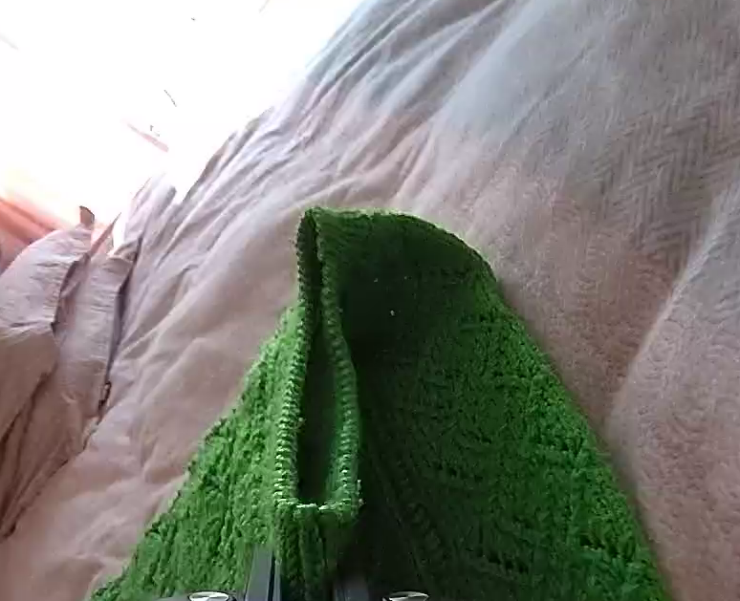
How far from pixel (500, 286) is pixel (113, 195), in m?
1.836
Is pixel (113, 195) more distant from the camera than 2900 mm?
No.
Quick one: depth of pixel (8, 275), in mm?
925
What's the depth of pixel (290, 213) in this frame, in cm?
57.9
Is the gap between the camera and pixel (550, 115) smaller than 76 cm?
Yes.
